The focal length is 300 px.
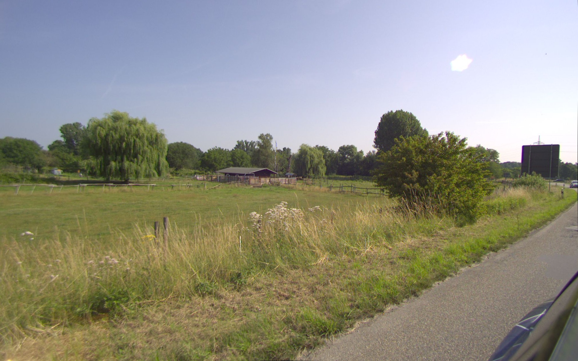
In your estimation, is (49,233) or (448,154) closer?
(448,154)

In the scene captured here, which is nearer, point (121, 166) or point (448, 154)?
point (448, 154)

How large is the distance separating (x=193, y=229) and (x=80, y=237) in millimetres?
5092

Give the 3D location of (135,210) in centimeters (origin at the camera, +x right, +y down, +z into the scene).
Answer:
(-1178, 255, 2347)

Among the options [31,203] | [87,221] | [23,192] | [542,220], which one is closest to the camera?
[542,220]

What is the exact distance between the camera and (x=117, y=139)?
5279 cm

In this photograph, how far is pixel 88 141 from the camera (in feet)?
172

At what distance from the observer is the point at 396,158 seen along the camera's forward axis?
1317 centimetres

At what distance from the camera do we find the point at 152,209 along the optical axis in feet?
79.8

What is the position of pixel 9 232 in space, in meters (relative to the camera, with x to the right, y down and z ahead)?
(-13.67, 2.62, 14.79)

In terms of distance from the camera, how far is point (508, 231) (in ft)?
26.5

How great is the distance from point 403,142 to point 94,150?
182 ft

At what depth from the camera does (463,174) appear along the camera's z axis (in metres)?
13.1

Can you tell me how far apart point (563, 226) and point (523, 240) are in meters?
3.91

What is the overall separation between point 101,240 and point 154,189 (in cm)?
3484

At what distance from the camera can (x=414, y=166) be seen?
41.2 ft

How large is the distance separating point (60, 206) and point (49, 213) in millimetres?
4805

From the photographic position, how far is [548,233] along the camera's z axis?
8.72m

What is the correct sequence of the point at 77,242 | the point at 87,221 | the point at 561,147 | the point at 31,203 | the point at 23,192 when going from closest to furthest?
1. the point at 77,242
2. the point at 87,221
3. the point at 31,203
4. the point at 561,147
5. the point at 23,192

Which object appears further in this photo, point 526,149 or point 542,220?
point 526,149

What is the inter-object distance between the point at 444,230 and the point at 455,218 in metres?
1.71

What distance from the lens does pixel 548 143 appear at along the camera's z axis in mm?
31548

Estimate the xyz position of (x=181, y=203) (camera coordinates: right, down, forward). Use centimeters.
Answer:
(-1003, 250, 2907)
